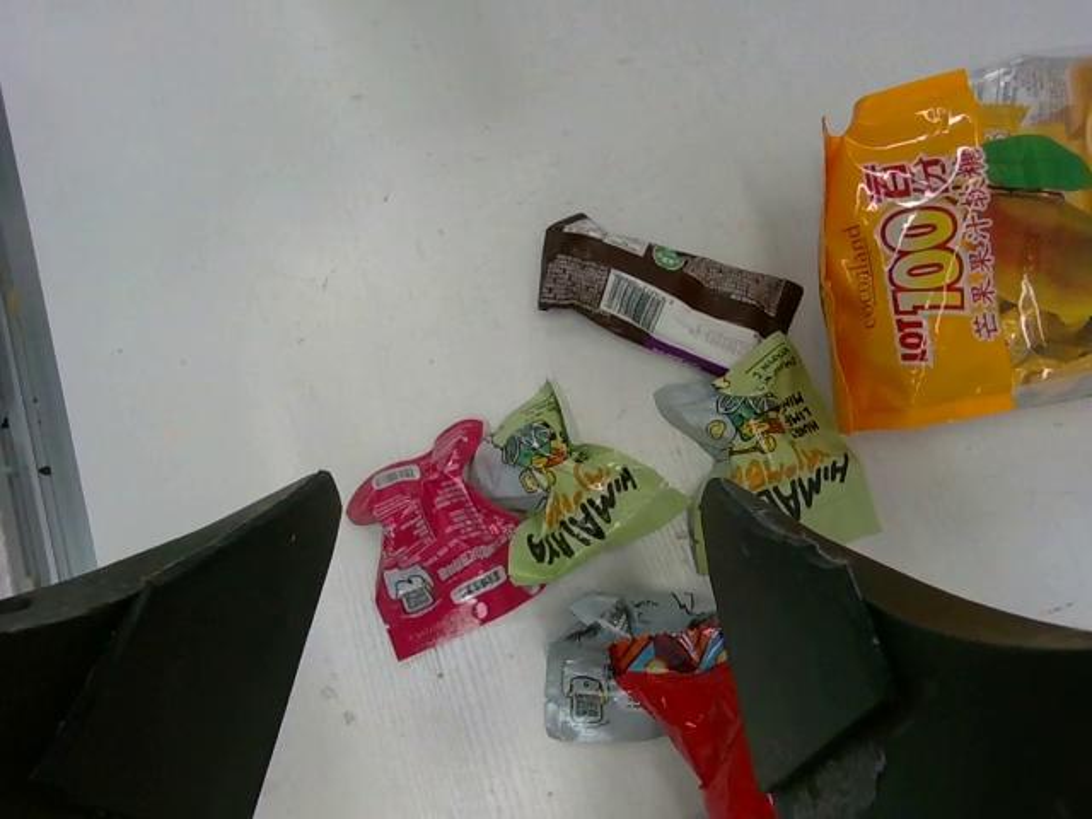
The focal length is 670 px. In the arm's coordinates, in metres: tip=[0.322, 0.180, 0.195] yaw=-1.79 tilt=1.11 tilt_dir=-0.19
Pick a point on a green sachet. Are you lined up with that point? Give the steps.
Green sachet: at (589, 499)
Spot straight below the gripper: (551, 531)
Gap right in the image ~ 0.017 m
Gap up in the image ~ 0.016 m
Image right, in the arm's axes = (cos(yaw), sin(yaw)) = (cos(-1.79), sin(-1.79)) = (-0.217, -0.976)
Image up, in the arm's axes = (-sin(yaw), cos(yaw)) = (0.976, -0.217)
Move = gap right * image right + gap up * image up = 0.017 * (-0.217, -0.976) + 0.016 * (0.976, -0.217) = (0.012, -0.020) m
New position = tip + move = (0.322, 0.180) + (0.012, -0.020) = (0.334, 0.160) m
Distance to move = sqrt(0.012**2 + (-0.020)**2) = 0.023 m
Lined up (within 0.02 m)? 0.023 >= 0.02, so no
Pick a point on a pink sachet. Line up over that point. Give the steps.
Pink sachet: at (441, 587)
Spot straight below the gripper: (551, 531)
Gap right in the image ~ -0.054 m
Gap up in the image ~ -0.025 m
Image right, in the arm's axes = (cos(yaw), sin(yaw)) = (cos(-1.79), sin(-1.79)) = (-0.217, -0.976)
Image up, in the arm's axes = (-sin(yaw), cos(yaw)) = (0.976, -0.217)
Move = gap right * image right + gap up * image up = -0.054 * (-0.217, -0.976) + (-0.025) * (0.976, -0.217) = (-0.013, 0.058) m
New position = tip + move = (0.322, 0.180) + (-0.013, 0.058) = (0.309, 0.238) m
Distance to move = sqrt((-0.013)**2 + 0.058**2) = 0.059 m
Lined up already (within 0.02 m)? 0.059 >= 0.02, so no
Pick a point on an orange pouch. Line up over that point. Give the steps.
Orange pouch: at (958, 256)
Spot straight below the gripper: (551, 531)
Gap right in the image ~ 0.153 m
Gap up in the image ~ 0.098 m
Image right, in the arm's axes = (cos(yaw), sin(yaw)) = (cos(-1.79), sin(-1.79)) = (-0.217, -0.976)
Image up, in the arm's axes = (-sin(yaw), cos(yaw)) = (0.976, -0.217)
Move = gap right * image right + gap up * image up = 0.153 * (-0.217, -0.976) + 0.098 * (0.976, -0.217) = (0.062, -0.171) m
New position = tip + move = (0.322, 0.180) + (0.062, -0.171) = (0.384, 0.009) m
Distance to move = sqrt(0.062**2 + (-0.171)**2) = 0.182 m
Lined up already (within 0.02 m)? 0.182 >= 0.02, so no
